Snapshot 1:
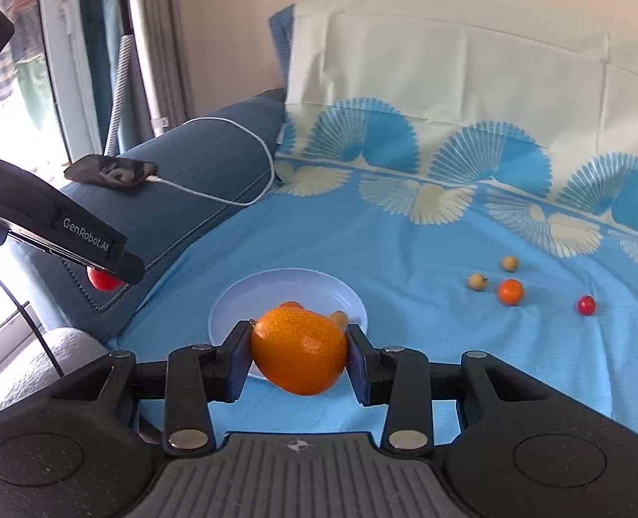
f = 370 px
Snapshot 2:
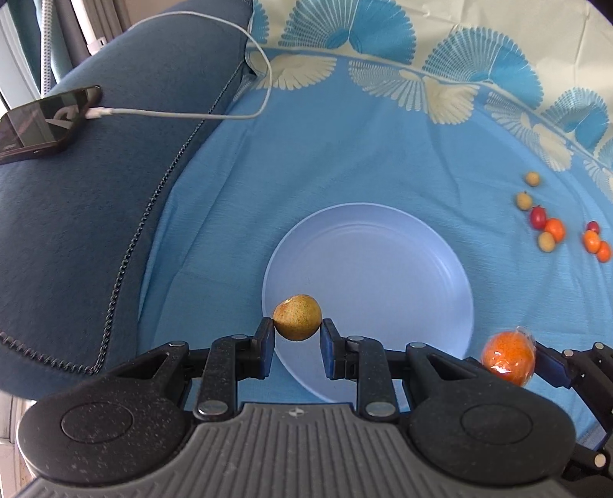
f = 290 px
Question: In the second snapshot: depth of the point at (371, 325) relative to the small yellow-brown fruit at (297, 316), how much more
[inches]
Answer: 4.6 inches, approximately.

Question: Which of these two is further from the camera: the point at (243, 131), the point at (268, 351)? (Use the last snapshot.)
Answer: The point at (243, 131), it's more distant.

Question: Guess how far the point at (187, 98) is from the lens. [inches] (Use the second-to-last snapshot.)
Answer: About 44.2 inches.

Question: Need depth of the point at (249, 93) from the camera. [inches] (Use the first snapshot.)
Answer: I'd say 41.9 inches.

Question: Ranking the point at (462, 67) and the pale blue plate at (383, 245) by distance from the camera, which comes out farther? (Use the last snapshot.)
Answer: Probably the point at (462, 67).

